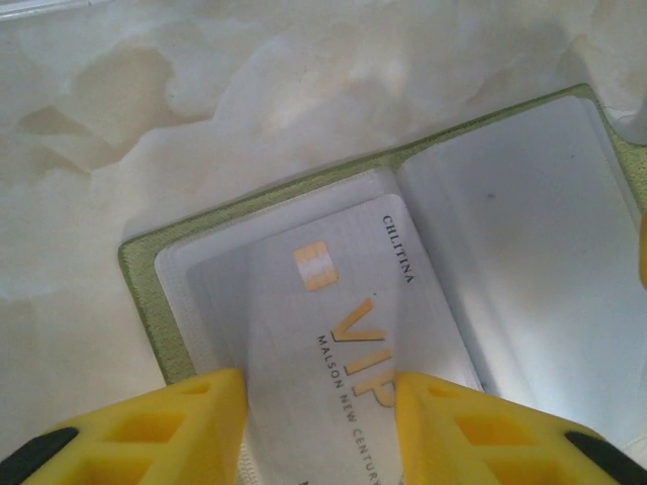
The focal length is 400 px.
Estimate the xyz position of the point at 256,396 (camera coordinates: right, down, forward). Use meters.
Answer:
(-0.014, 0.036, 0.095)

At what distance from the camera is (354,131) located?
11.6 centimetres

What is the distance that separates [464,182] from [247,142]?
0.06 m

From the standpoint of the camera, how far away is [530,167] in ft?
0.38

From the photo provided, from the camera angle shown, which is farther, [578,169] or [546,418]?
[578,169]

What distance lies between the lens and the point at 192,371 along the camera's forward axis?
0.322ft

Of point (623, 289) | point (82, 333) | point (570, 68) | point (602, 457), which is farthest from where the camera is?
point (570, 68)

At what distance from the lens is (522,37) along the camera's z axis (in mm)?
134

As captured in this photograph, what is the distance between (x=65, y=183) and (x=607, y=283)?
0.15 meters

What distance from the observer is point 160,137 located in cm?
10.4

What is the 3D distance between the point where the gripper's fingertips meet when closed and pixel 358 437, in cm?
1.5

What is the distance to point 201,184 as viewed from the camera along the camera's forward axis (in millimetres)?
105

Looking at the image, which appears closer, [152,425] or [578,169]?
[152,425]

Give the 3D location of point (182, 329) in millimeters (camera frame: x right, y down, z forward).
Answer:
(-33, 21, 98)

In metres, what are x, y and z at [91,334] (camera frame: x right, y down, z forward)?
(-0.054, 0.022, 0.095)

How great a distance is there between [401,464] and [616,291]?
0.08 m

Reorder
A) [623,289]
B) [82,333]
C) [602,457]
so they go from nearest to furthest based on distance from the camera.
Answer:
[602,457] → [82,333] → [623,289]

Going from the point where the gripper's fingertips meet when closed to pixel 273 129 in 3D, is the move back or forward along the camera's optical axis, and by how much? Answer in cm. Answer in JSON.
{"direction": "forward", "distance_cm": 1.7}

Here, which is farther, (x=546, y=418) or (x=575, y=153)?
(x=575, y=153)

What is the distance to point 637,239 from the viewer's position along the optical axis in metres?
0.12

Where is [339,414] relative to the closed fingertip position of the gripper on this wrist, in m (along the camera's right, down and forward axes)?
(0.005, 0.007, 0.002)

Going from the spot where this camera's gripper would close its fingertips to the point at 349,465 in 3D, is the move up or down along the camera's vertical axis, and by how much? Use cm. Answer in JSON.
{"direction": "down", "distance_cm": 1.9}

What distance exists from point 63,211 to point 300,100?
0.07 metres

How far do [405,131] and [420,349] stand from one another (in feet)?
0.21

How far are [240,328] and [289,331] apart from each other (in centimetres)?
1.2

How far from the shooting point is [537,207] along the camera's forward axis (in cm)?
11.4

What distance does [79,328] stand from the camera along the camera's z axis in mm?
95
